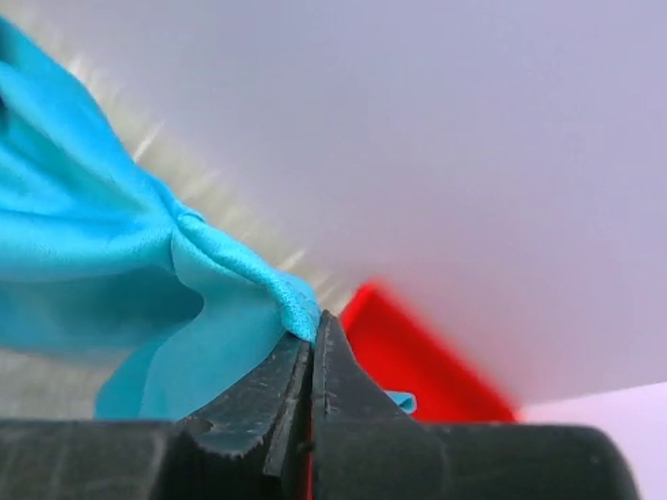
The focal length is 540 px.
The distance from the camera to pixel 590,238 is 502 millimeters.
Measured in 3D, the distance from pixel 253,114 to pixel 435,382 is 427 millimeters.
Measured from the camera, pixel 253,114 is 599 millimeters away.
